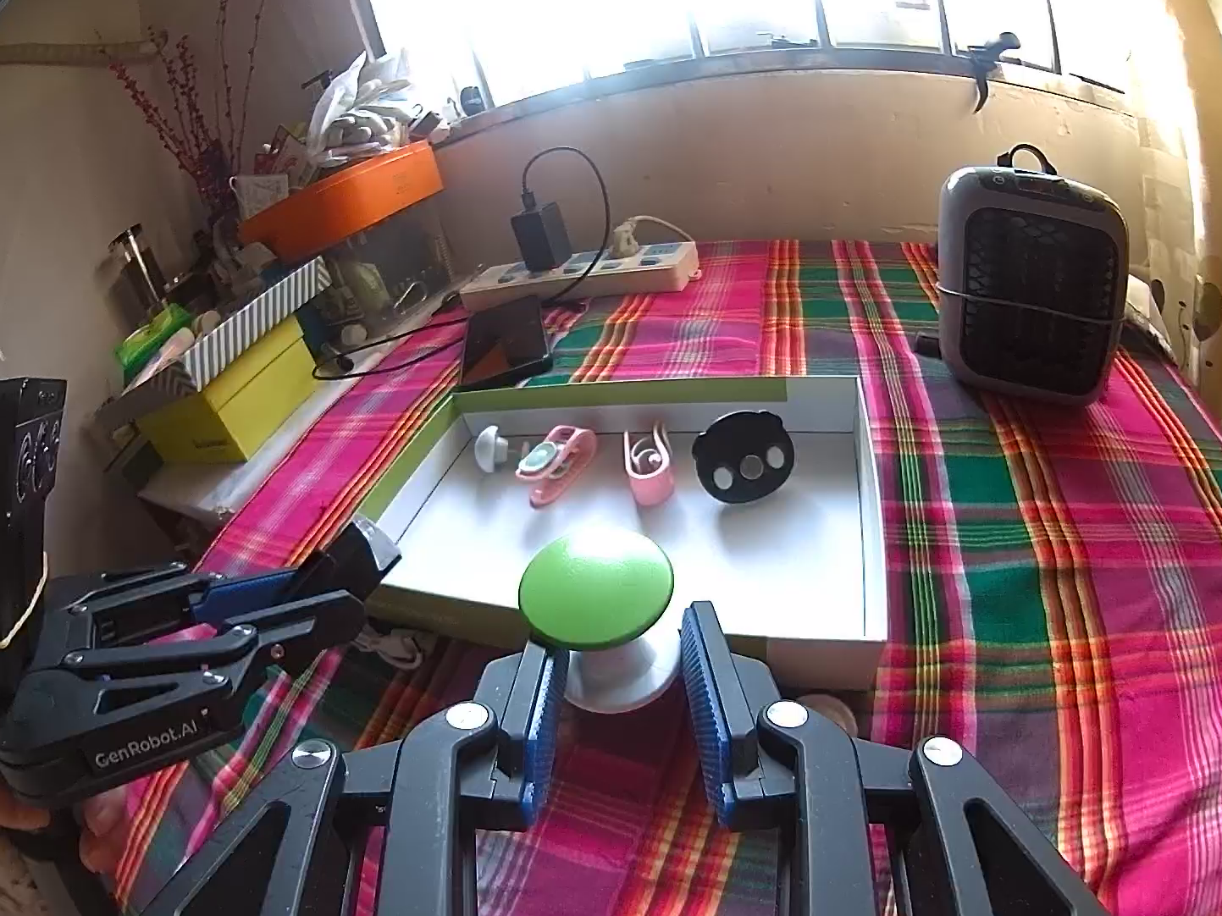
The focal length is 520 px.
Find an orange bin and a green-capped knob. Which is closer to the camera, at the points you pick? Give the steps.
Orange bin: at (371, 190), depth ~ 47.3 cm
Green-capped knob: at (597, 587), depth ~ 10.5 cm
Comparison: 10.5 < 47.3
Closer: green-capped knob
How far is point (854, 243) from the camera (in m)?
0.47
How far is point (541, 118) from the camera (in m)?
0.52
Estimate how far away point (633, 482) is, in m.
0.24
